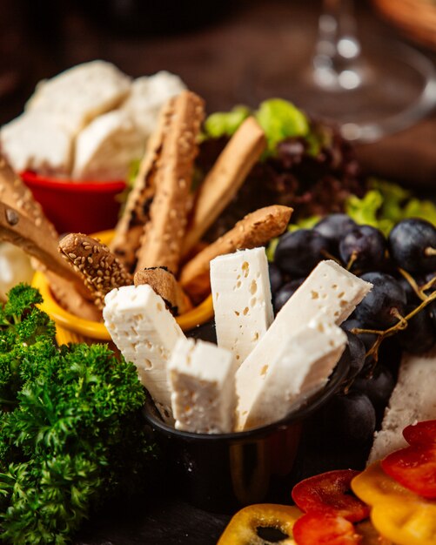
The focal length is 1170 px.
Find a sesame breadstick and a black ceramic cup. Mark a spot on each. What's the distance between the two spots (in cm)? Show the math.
Sesame breadstick: at (172, 186), depth ≈ 51.3 cm
Black ceramic cup: at (235, 455), depth ≈ 41.3 cm
Offset in the image plane ≈ 10.6 cm
Depth offset = 51.3 − 41.3 = 10.0 cm
Total distance = √(offset in the image plane² + depth offset²) = √(10.6² + 10.0²) = 14.6 cm
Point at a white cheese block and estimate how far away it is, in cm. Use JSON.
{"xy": [144, 337], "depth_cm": 40.4}
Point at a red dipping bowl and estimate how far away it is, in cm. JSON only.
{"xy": [77, 202], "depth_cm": 60.4}
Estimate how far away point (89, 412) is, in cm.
40.8
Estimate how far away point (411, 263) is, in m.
0.475
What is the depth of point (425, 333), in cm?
46.9
